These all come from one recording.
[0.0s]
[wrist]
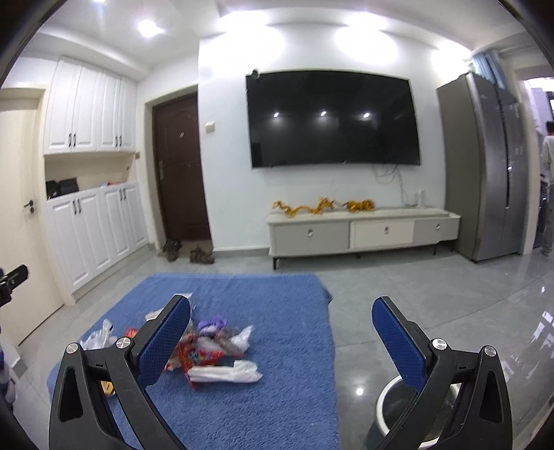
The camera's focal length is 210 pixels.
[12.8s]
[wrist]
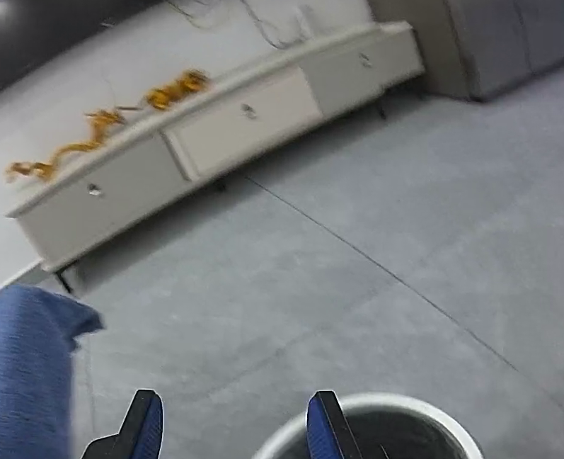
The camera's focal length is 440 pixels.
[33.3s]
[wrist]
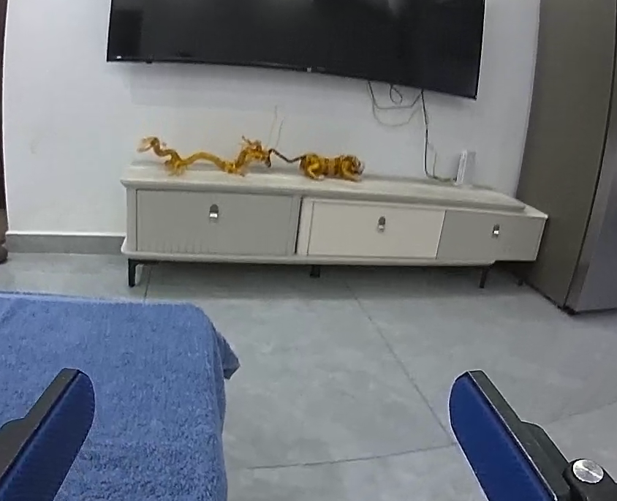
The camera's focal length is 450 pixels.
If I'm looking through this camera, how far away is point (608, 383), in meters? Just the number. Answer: 1.29
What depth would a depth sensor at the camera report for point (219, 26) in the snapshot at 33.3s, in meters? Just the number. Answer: 1.52
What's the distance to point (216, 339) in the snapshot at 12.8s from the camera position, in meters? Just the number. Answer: 1.01
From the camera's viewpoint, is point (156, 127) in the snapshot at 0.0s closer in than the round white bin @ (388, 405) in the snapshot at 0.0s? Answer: no
